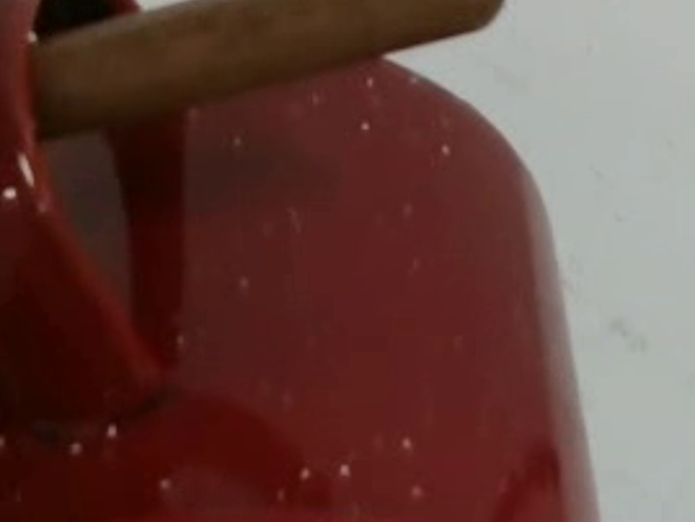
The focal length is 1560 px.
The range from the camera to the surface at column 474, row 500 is 0.157 metres.
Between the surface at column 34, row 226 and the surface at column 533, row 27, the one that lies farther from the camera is the surface at column 533, row 27.
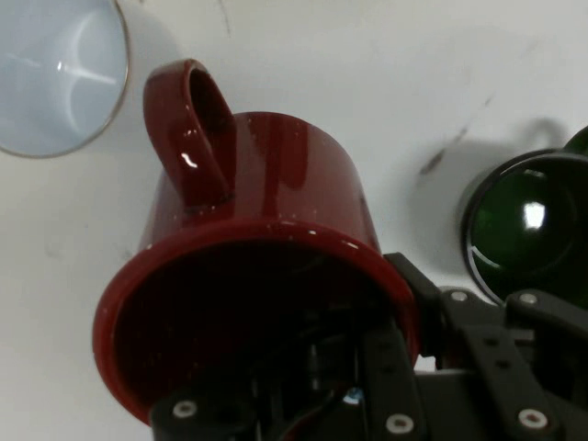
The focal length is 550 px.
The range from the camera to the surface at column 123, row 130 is 0.393 metres.
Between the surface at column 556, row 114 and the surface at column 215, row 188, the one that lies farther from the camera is the surface at column 556, row 114.
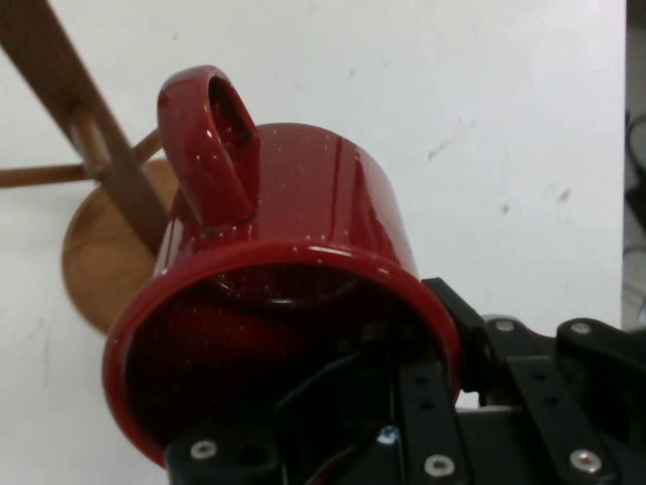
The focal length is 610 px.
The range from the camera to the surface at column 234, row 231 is 0.138 metres.
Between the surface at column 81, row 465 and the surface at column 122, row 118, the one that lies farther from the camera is the surface at column 122, row 118.
